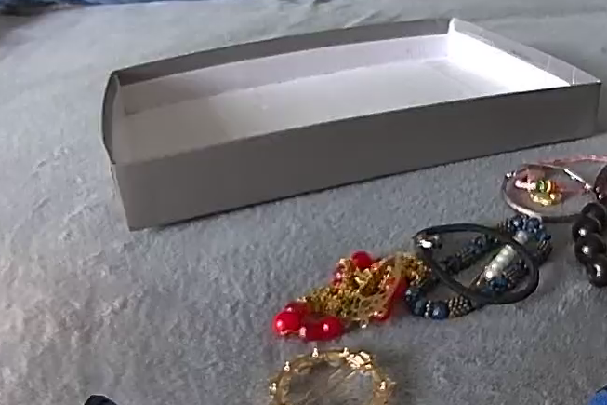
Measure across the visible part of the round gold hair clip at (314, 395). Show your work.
Real size ≈ 3.8 cm
Edges: (269, 395), (389, 395)
Size in the image = 389 − 269 = 120 px
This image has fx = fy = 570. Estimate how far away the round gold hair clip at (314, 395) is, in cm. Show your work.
Distance from the camera = focal length × real size / size in the image = 570 × 3.8 / 120 = 18.1 cm
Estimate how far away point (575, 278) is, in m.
0.23
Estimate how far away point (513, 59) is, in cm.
41.6
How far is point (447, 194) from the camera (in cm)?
28.8
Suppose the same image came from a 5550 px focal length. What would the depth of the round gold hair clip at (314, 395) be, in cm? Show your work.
Distance from the camera = focal length × real size / size in the image = 5550 × 3.8 / 120 = 175.8 cm
